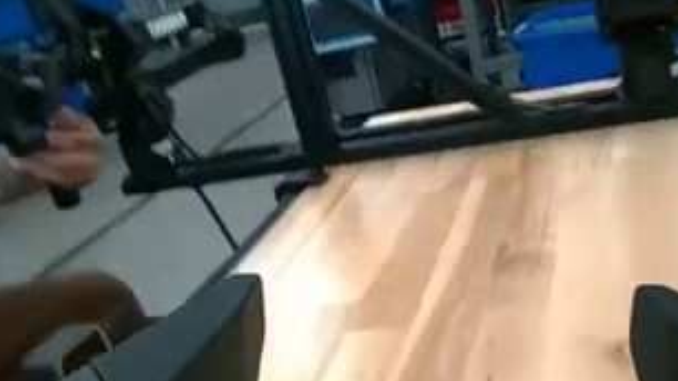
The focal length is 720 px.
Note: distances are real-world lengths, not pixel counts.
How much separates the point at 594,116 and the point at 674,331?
66.4 cm

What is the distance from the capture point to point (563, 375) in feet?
1.239

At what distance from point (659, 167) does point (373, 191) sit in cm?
26.7

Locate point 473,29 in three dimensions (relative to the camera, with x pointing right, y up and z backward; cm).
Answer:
(50.9, 60.7, -268.7)

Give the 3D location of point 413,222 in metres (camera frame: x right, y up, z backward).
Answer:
(0.065, -0.028, -0.619)

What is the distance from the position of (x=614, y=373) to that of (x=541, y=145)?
0.375m

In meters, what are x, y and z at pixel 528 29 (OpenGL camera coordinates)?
(0.608, 0.514, -2.261)

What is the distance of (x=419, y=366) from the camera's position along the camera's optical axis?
0.422m

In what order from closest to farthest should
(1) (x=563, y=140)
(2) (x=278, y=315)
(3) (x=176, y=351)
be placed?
(3) (x=176, y=351)
(2) (x=278, y=315)
(1) (x=563, y=140)

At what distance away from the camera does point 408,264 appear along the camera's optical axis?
0.549 m

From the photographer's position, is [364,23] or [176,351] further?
[364,23]

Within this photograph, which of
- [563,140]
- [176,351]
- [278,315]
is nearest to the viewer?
[176,351]

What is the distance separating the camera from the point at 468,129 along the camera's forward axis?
76.8cm

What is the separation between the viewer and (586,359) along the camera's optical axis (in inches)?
15.12

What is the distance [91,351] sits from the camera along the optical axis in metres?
0.458

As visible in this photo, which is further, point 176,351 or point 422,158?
point 422,158

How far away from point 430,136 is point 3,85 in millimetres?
431

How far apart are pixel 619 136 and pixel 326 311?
13.84 inches

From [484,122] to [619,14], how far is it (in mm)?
179

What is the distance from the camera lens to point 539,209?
0.574 metres

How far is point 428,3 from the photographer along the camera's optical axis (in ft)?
8.936

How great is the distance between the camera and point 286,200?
0.764 metres
